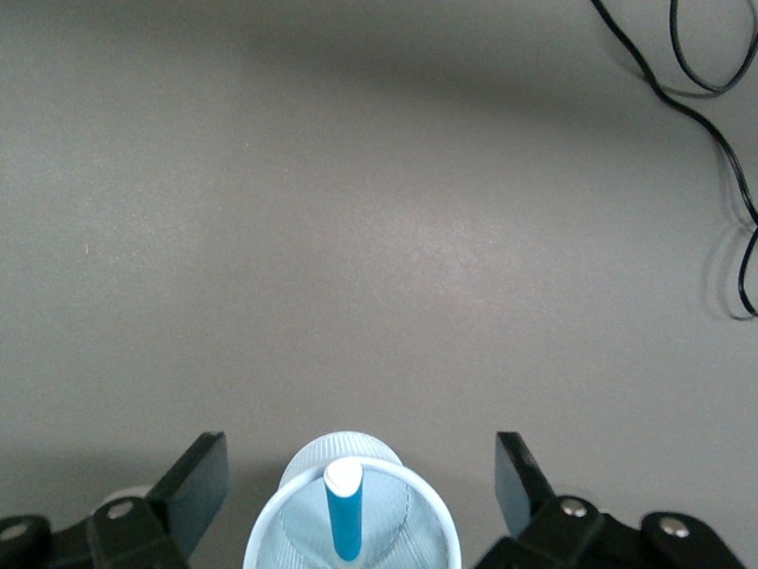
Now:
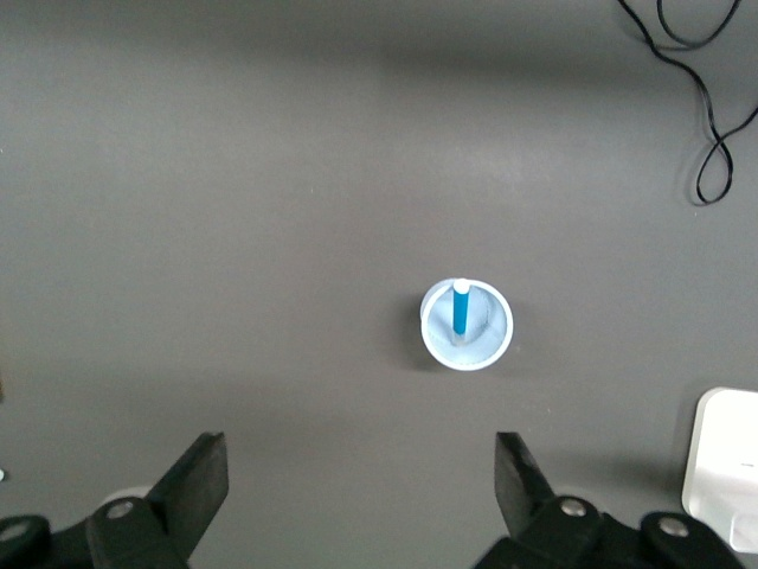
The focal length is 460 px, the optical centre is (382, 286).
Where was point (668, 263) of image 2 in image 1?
[707, 414]
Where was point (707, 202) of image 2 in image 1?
[754, 313]
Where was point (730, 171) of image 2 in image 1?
out of view
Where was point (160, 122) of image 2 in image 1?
out of view
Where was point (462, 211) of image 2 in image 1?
[368, 306]
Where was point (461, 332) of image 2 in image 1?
[350, 556]
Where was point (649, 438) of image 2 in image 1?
out of view
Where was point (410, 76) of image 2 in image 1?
[292, 77]
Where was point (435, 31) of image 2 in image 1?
[338, 18]
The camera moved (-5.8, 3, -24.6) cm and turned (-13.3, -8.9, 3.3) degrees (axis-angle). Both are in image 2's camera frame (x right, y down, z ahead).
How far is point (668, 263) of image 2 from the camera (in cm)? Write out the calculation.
Match in image 1: (707, 414)
Lens distortion: small
Corrected for the turn = (707, 414) rotated by (13.3, 8.9, -3.3) degrees = (819, 291)
Shift in x = 819 - 668 = 151 px
Pixels from centre = 819 - 382 = 437 px
Depth = (focal length * move right - pixels from centre * move ahead) / shift = (460 * (-5.8) - 437 * (-24.6)) / 151 = (-2668 - (-10750.2)) / 151 = 8082.2 / 151 = 53.5 cm
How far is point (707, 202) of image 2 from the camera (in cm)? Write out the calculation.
Match in image 1: (754, 313)
Lens distortion: small
Corrected for the turn = (754, 313) rotated by (13.3, 8.9, -3.3) degrees = (898, 173)
Shift in x = 898 - 707 = 191 px
Pixels from centre = 898 - 382 = 516 px
Depth = (focal length * move right - pixels from centre * move ahead) / shift = (460 * (-5.8) - 516 * (-24.6)) / 191 = (-2668 - (-12693.6)) / 191 = 10025.6 / 191 = 52.5 cm
